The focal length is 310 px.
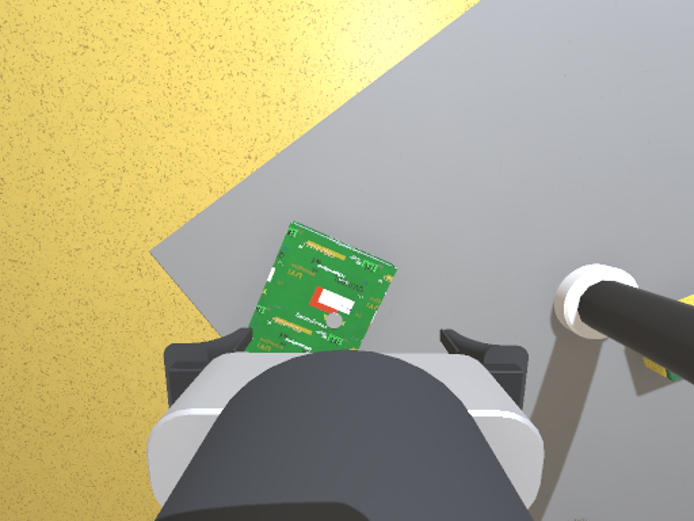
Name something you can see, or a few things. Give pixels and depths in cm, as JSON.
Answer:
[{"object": "coin", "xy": [334, 320], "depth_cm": 36.2}, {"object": "book", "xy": [317, 292], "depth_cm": 35.7}]

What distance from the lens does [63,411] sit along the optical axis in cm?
130.2

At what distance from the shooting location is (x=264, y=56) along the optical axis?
1.046 metres

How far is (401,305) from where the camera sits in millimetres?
386

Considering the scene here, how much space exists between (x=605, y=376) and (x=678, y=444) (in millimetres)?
158

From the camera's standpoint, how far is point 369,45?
104.4 centimetres

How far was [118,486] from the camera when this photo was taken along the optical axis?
1378 mm

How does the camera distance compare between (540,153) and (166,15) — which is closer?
(540,153)

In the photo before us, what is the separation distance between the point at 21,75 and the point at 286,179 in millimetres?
1347

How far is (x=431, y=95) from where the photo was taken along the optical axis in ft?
1.110

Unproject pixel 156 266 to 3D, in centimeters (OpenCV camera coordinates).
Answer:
(-72.2, 2.3, 118.4)

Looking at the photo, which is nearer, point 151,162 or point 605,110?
point 605,110

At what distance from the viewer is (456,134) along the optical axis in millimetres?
347

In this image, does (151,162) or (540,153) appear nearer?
(540,153)

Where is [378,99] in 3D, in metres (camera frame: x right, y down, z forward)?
(0.034, -0.174, 0.338)

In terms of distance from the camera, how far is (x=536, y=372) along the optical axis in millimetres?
406

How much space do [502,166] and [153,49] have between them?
1220mm
